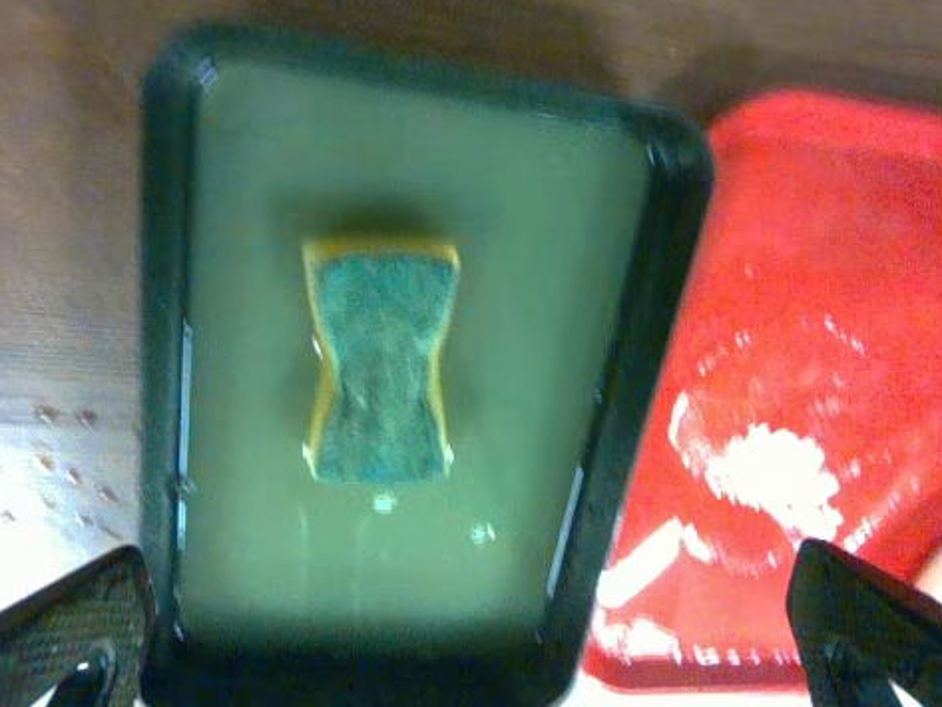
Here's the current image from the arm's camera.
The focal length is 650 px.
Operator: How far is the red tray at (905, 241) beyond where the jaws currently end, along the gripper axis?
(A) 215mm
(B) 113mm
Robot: (A)
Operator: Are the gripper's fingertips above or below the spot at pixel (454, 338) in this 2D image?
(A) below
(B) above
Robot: (A)
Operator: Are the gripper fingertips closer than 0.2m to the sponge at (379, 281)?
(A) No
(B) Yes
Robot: (B)
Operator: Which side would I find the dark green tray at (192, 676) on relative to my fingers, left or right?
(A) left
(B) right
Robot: (A)
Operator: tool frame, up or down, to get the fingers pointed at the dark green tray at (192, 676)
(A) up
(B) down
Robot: (B)
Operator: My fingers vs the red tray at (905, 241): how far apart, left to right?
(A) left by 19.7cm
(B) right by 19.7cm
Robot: (B)
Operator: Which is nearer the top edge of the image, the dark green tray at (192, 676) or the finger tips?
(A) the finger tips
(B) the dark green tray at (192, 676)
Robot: (A)
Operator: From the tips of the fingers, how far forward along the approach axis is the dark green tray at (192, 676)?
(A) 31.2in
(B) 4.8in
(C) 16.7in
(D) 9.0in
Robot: (B)
